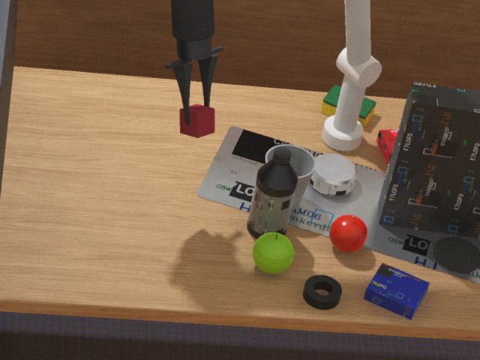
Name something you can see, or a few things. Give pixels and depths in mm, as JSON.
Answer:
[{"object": "block", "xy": [198, 121], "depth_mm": 2491}, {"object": "can", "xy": [334, 175], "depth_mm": 2700}]

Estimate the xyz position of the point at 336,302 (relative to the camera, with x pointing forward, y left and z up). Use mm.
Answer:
(2495, -160, -203)

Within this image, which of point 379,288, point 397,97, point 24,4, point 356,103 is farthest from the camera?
point 397,97

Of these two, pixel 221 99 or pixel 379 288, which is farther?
pixel 221 99

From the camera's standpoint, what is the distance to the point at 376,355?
3341 mm

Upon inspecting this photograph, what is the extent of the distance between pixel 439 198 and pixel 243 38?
64.4 cm

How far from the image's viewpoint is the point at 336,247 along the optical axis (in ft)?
8.49

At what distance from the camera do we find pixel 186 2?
2412mm

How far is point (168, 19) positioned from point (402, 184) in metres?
0.68

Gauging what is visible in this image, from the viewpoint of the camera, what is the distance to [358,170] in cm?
277.4

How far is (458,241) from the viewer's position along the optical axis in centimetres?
266.2

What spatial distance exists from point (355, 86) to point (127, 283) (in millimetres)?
577

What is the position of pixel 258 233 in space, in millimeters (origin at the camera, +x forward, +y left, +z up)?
(2588, -32, -92)

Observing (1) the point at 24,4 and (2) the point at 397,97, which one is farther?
(2) the point at 397,97

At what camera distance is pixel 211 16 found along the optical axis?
8.006 feet

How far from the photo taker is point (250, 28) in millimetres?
3051

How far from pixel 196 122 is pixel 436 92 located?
1.332ft

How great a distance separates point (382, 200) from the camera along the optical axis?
266.9 centimetres
